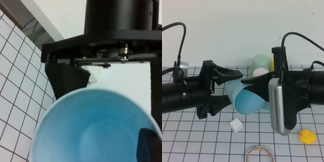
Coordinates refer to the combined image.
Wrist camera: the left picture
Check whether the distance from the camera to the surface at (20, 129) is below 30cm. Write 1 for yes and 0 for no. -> 0
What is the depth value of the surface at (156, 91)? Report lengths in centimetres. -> Around 13.4cm.
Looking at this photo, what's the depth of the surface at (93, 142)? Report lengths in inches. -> Around 6.0in.
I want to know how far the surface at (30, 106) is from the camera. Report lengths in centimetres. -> Around 47.2cm.
